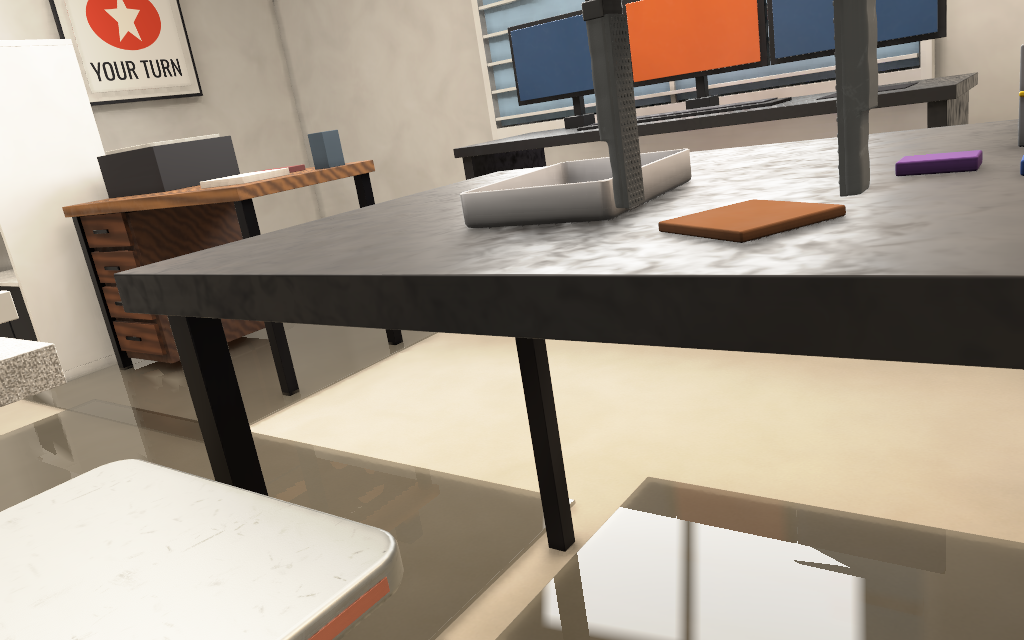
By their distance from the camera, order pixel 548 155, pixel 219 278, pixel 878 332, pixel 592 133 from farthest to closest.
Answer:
pixel 548 155 → pixel 592 133 → pixel 219 278 → pixel 878 332

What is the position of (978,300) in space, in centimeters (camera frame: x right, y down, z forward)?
(21.5, -0.9, 34.5)

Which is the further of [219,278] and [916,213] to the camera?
[219,278]

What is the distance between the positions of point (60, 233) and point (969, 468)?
3428mm

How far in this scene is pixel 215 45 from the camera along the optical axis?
4.696m

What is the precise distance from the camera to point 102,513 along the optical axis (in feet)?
1.820

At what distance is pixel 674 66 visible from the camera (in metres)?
2.942

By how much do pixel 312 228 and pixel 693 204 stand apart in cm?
49.8

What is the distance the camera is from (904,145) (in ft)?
2.715

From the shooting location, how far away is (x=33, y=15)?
3871mm

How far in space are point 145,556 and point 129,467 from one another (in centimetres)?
17.4

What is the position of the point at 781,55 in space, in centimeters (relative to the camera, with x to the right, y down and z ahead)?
(97.3, -95.5, 270.6)

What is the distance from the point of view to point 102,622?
0.420 m

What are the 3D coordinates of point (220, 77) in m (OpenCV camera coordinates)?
(-1.839, -1.530, 4.731)

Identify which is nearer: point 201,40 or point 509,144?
point 509,144

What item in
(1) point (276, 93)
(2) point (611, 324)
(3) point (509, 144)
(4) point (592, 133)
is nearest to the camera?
(2) point (611, 324)

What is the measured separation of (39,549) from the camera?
51.5 cm

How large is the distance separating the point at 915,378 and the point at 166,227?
2774 mm

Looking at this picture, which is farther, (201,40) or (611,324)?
(201,40)

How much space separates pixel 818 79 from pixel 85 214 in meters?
3.110

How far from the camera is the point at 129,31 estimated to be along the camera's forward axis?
13.758 feet

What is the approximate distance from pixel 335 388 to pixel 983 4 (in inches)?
110.70

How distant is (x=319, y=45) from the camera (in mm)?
4895
